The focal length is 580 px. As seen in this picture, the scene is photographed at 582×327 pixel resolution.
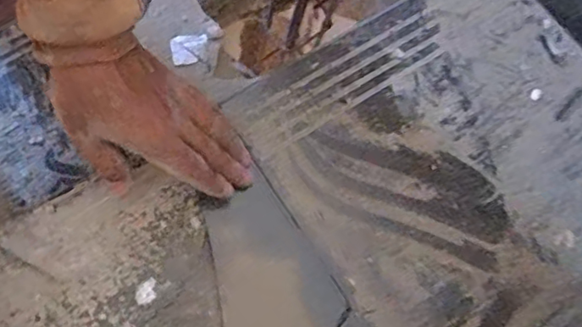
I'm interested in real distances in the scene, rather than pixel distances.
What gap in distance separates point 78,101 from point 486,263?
317 mm

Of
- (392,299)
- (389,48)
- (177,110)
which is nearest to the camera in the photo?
(177,110)

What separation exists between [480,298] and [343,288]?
100 millimetres

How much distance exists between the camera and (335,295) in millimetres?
437

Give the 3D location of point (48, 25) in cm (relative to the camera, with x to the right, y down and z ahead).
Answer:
(-14.4, -8.2, 32.6)

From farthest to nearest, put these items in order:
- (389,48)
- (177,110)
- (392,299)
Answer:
(389,48), (392,299), (177,110)

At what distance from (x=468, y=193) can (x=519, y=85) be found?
0.108 meters

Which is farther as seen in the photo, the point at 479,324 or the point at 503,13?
the point at 503,13

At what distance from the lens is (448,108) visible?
1.615 feet

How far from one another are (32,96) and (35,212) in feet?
0.881

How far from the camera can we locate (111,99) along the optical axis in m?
0.348

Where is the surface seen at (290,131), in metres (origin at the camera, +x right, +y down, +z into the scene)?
(-0.002, -0.026, 0.467)

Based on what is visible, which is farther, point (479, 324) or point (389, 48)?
point (389, 48)

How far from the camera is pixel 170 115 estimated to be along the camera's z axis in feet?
1.240

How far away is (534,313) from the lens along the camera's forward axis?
0.450m

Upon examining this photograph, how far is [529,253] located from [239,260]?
217mm

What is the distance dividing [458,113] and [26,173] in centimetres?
44.6

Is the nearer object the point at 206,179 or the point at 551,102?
the point at 206,179

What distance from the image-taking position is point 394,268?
0.446 metres

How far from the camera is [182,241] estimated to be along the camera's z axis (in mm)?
434

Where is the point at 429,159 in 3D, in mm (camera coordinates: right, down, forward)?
(109, -4, 477)

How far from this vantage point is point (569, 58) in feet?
1.706

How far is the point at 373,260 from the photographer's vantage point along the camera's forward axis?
0.445 m
